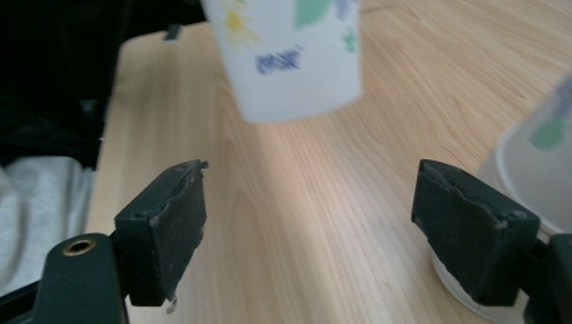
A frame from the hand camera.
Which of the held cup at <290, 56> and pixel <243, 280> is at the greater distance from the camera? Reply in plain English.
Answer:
In terms of distance to the camera, between the held cup at <290, 56> and pixel <243, 280> the larger belongs to pixel <243, 280>.
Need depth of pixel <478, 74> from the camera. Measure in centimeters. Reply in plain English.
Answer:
The distance from the camera to pixel <478, 74> is 30.7 centimeters.
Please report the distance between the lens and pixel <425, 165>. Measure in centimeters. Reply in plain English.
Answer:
From the viewpoint of this photo, pixel <425, 165> is 9.0 centimeters away.
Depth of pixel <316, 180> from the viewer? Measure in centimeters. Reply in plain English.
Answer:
Pixel <316, 180> appears at a camera distance of 24.3 centimeters.
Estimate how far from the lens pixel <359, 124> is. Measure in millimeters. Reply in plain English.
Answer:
Along the camera's viewing axis, pixel <359, 124> is 277 millimeters out.
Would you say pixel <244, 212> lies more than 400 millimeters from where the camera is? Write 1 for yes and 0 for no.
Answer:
0
